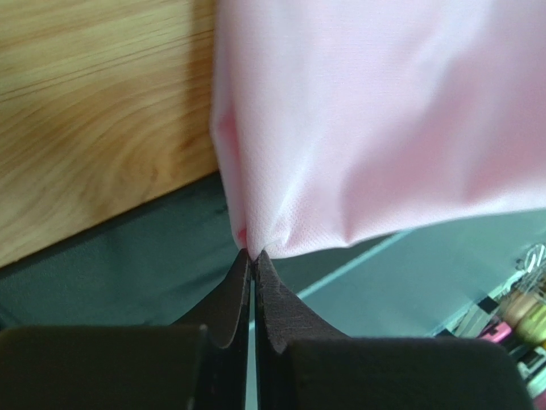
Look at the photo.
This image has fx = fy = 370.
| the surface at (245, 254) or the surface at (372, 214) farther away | The surface at (372, 214). |
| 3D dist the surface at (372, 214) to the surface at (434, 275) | 10.7 inches. |
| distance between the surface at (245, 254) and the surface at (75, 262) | 2.5 inches. |
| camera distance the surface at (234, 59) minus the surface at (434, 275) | -11.2 inches. |
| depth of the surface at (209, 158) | 5.7 inches. |
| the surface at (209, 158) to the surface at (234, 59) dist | 1.6 inches. |
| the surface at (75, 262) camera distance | 5.3 inches. |
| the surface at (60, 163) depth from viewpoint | 4.4 inches. |
